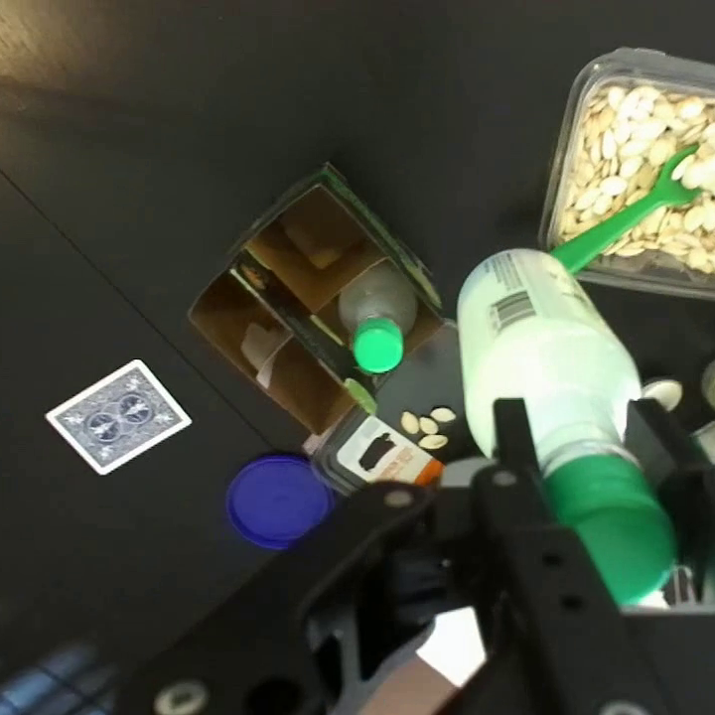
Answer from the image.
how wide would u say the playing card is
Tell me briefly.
Probably around 0.089 metres.
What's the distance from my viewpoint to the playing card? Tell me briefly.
0.563 metres.
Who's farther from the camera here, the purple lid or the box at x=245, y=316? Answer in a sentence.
I'd go with the purple lid.
